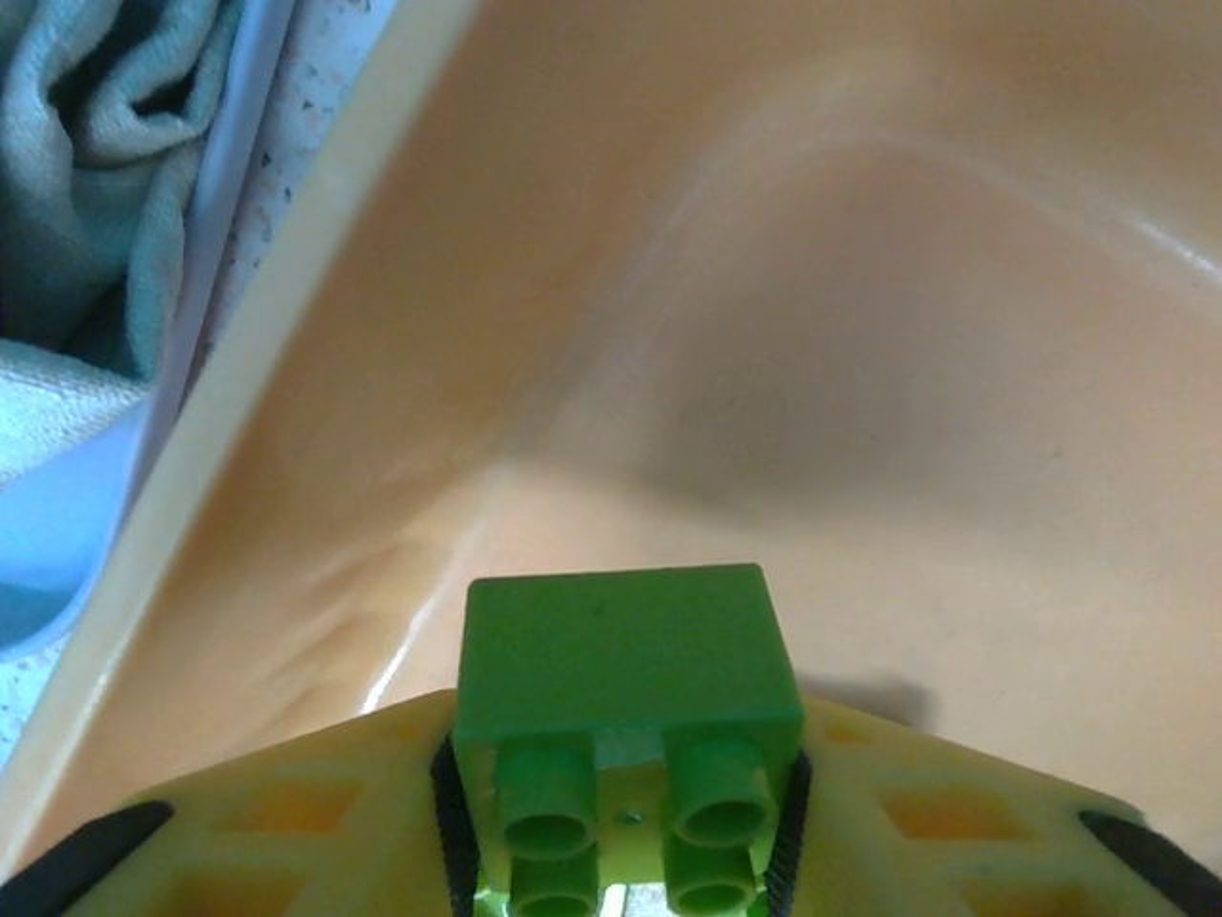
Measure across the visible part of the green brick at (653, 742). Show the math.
True span ≈ 3.3 cm
Endpoints: (458, 753), (799, 734)
Apparent span = sqrt((799 - 458)^2 + (753 - 734)^2) = 342 px
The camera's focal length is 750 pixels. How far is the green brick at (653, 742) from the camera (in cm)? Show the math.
Distance from the camera = focal length * true span / apparent span = 750 * 3.3 / 342 = 7.2 cm
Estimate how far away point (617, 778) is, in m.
0.074
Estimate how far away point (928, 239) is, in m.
0.107
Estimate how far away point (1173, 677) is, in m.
0.114
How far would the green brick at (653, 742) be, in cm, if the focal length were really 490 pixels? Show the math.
Distance from the camera = focal length * true span / apparent span = 490 * 3.3 / 342 = 4.7 cm
